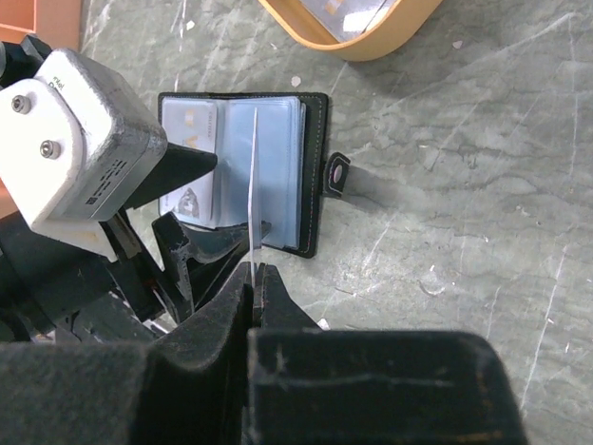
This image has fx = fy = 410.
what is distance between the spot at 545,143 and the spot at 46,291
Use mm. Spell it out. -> Two hundred thirty-four millimetres.
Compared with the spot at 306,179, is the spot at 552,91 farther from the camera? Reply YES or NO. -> NO.
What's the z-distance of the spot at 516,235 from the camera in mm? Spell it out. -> Two hundred four millimetres.
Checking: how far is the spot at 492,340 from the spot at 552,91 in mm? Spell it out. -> One hundred twenty-three millimetres.
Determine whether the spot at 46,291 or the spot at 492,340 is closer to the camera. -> The spot at 46,291.
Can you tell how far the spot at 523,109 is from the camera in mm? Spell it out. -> One hundred ninety-six millimetres.
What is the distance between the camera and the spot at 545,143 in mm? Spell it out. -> One hundred ninety-three millimetres.
